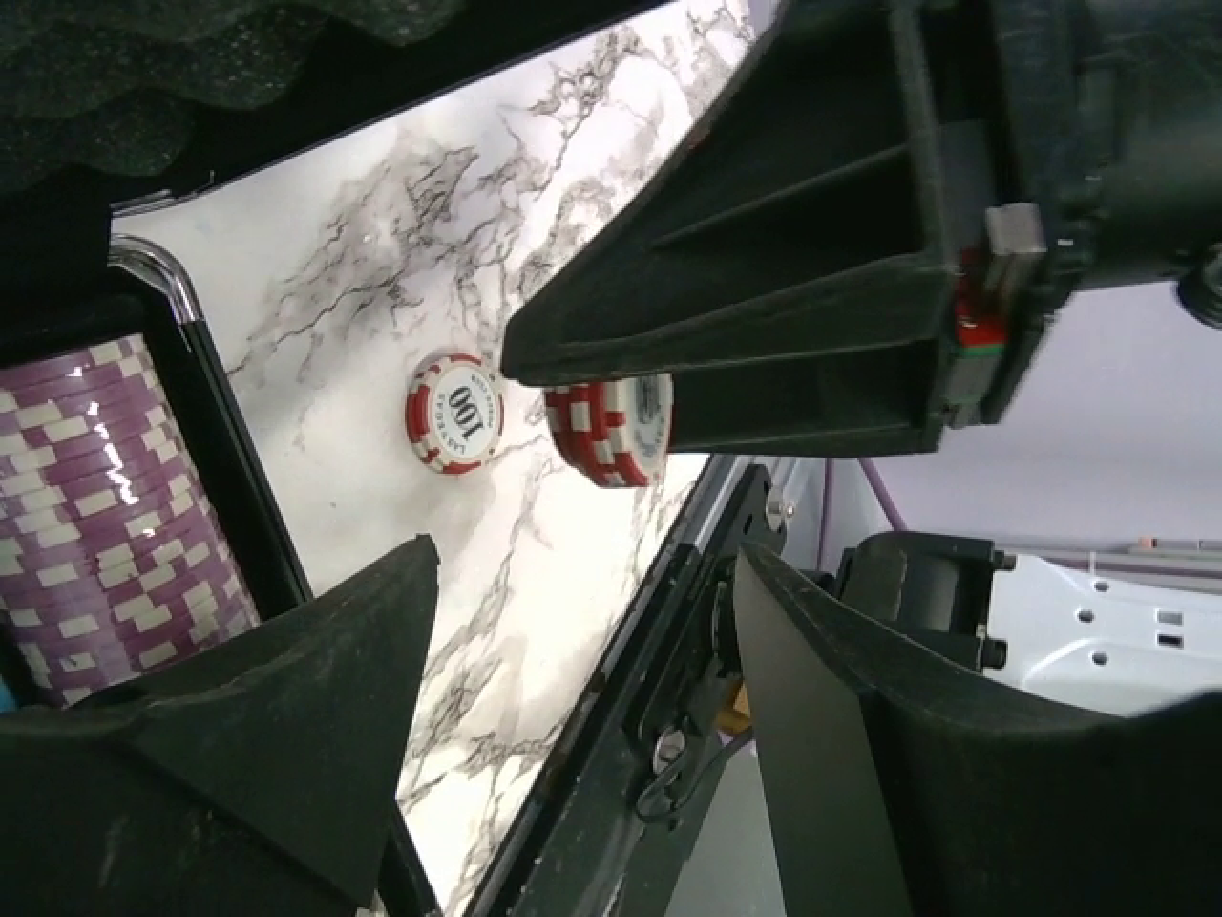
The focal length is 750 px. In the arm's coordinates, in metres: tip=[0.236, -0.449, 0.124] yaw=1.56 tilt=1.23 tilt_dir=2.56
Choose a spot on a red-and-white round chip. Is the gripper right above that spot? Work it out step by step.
Red-and-white round chip: at (455, 402)
Going straight down, the gripper lands at: (273, 544)
Error right in the image: about 0.062 m
Error up in the image: about 0.046 m
Image right, in the arm's axes = (cos(yaw), sin(yaw)) = (cos(1.56), sin(1.56)) = (0.011, 1.000)
Image up, in the arm's axes = (-sin(yaw), cos(yaw)) = (-1.000, 0.011)
Move = error right * image right + error up * image up = 0.062 * (0.011, 1.000) + 0.046 * (-1.000, 0.011) = (-0.045, 0.063) m
New position = tip + move = (0.236, -0.449) + (-0.045, 0.063) = (0.191, -0.386) m
Length of the move = sqrt((-0.045)^2 + 0.063^2) = 0.077 m
Lined up (within 0.02 m)? 0.077 >= 0.02, so no
